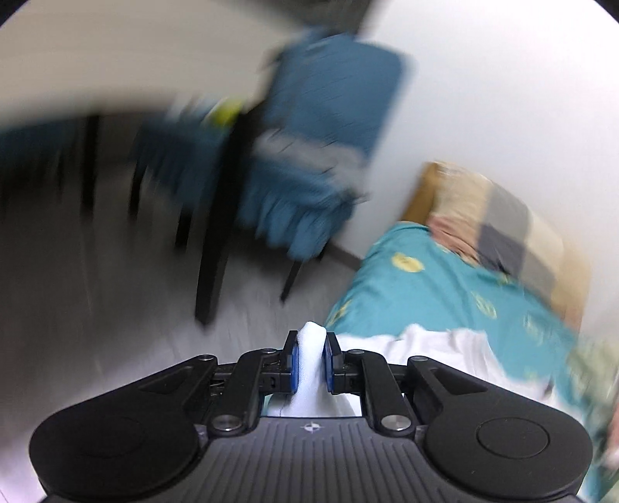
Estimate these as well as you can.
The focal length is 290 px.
quick check: the point at (371, 264) or the point at (345, 233) closer to cam?
(A) the point at (345, 233)
(B) the point at (371, 264)
Answer: (B)
quick check: the point at (265, 94) or the point at (166, 350) closer to cam?
(A) the point at (166, 350)
(B) the point at (265, 94)
Answer: (B)
quick check: the point at (430, 262) or the point at (440, 159) closer to cam?
(A) the point at (430, 262)
(B) the point at (440, 159)
Answer: (A)
What depth would a depth sensor at the camera report for the point at (97, 342)?
(A) 55 cm
(B) 30 cm
Answer: (A)
Quick check: how far is the point at (430, 262) from the point at (371, 264)?
(A) 46 cm
(B) 88 cm
(C) 24 cm
(D) 12 cm
Answer: (D)
